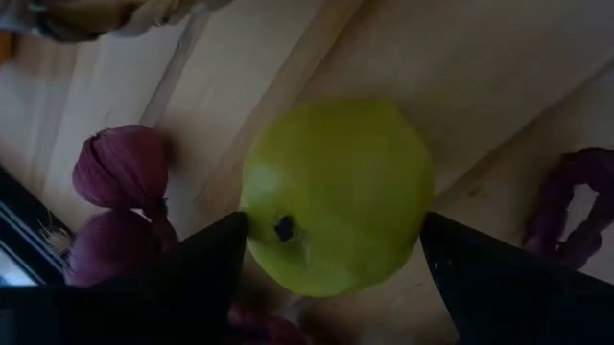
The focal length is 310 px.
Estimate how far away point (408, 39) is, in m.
0.117
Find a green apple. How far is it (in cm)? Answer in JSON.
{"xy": [338, 195], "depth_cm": 9.0}
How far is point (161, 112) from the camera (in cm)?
17.1
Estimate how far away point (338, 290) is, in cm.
10.0
